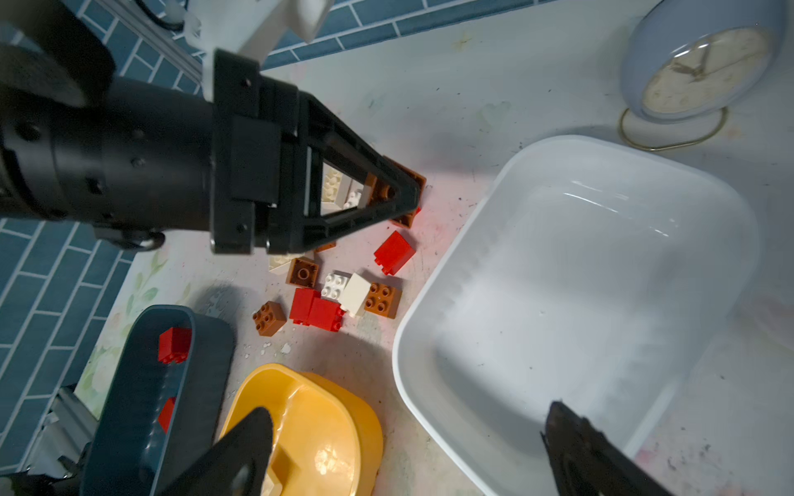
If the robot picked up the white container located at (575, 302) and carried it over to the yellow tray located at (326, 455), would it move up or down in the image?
Down.

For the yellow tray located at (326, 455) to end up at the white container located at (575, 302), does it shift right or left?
Right.

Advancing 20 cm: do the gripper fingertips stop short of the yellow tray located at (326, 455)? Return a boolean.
False

